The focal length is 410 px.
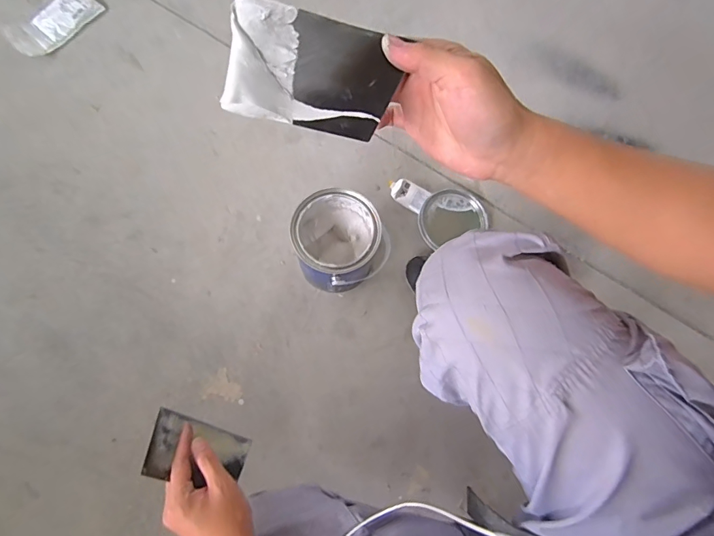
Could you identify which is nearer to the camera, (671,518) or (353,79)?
(353,79)

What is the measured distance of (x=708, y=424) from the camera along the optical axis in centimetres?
34.2

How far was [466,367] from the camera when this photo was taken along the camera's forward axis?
34.0 centimetres

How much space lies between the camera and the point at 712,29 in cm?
113.4

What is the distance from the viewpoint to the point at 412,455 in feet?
2.40

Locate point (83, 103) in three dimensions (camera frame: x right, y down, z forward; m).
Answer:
(-0.596, -0.358, 0.859)

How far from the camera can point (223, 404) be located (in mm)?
735

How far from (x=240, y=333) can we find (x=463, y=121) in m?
0.60

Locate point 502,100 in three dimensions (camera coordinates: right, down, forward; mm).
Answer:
(98, -113, 282)

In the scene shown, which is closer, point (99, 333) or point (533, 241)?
point (533, 241)

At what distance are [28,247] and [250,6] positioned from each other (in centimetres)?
76.6

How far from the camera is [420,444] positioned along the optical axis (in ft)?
2.41

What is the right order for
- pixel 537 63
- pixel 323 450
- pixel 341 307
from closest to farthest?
pixel 323 450 < pixel 341 307 < pixel 537 63

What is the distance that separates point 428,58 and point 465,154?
7.7 centimetres

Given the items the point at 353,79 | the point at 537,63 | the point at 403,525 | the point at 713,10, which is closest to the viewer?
the point at 353,79

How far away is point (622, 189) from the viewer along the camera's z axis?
0.31 m

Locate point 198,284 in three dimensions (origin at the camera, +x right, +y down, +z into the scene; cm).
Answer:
(-30.5, 3.1, 78.3)

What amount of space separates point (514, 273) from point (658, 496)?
22.1 cm

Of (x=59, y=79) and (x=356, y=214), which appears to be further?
(x=59, y=79)

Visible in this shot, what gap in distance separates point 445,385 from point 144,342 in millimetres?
598

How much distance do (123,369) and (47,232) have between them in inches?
12.34

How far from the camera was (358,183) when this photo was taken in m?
0.87

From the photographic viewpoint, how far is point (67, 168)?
31.61 inches
